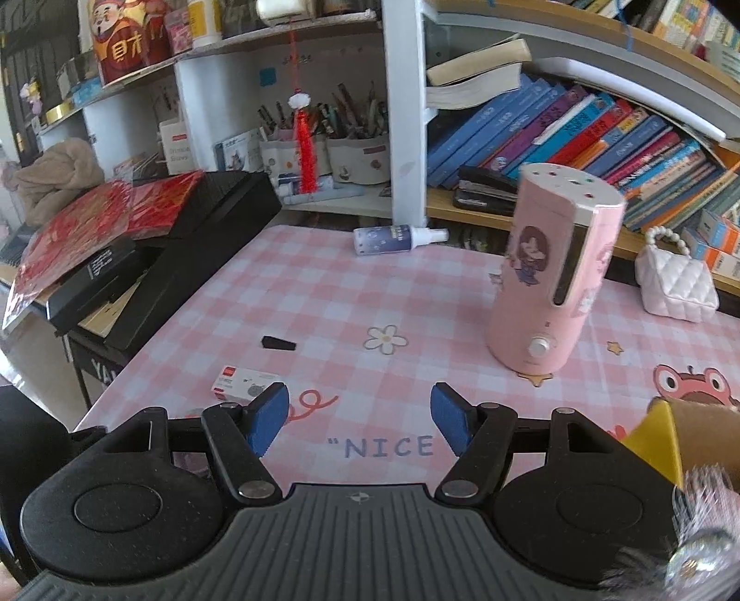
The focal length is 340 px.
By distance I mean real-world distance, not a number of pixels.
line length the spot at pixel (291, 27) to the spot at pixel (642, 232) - 59.5 cm
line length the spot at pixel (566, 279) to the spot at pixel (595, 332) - 16.1 cm
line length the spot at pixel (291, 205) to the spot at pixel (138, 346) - 34.9 cm
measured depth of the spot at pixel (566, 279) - 20.4 cm
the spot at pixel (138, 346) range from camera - 33.5 cm
